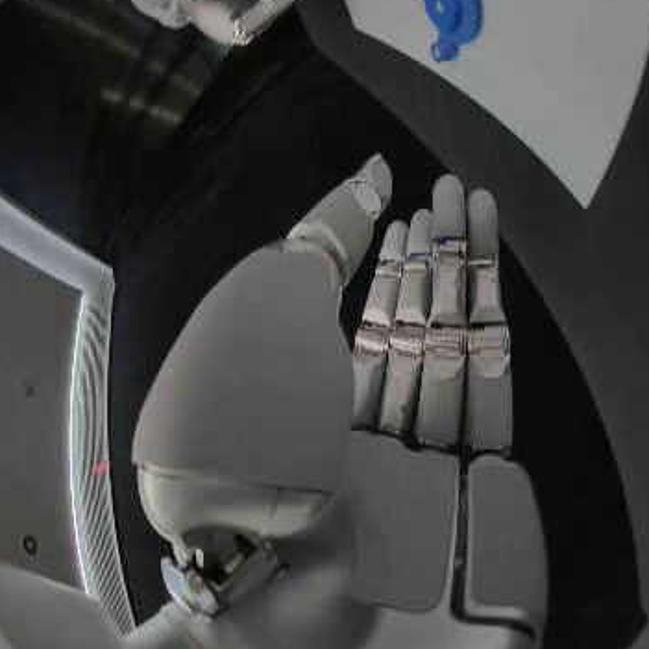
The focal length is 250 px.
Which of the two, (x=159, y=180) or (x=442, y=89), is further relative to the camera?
(x=159, y=180)

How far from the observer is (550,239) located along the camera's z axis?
7.31 inches

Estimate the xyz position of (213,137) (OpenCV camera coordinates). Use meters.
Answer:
(-0.613, -0.799, 1.136)

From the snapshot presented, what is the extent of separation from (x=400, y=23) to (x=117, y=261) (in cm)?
201.5

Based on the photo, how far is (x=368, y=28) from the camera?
26.4 cm

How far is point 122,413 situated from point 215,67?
1.505 metres

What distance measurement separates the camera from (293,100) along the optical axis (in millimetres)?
924

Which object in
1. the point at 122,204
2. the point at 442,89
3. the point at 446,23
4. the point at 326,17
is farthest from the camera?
the point at 122,204

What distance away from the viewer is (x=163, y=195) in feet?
4.150

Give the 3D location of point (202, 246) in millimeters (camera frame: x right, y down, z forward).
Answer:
(-526, -257, 987)

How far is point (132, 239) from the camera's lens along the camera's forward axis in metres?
1.373

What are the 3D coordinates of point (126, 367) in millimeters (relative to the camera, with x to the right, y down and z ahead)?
(-1070, 217, 1128)

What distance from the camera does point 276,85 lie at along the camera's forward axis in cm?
100.1

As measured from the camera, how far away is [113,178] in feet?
3.380

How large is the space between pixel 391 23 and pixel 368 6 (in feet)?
0.175

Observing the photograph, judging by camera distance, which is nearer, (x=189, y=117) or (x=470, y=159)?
(x=470, y=159)

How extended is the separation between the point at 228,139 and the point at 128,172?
635 millimetres

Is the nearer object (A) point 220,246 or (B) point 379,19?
(B) point 379,19

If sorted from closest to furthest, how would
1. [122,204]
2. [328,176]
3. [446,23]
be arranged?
[446,23] → [328,176] → [122,204]

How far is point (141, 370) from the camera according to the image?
3.454 ft

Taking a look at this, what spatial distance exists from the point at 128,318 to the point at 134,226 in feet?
1.667

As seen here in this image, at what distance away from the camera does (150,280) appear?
1.149 metres

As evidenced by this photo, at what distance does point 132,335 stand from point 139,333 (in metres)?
0.098
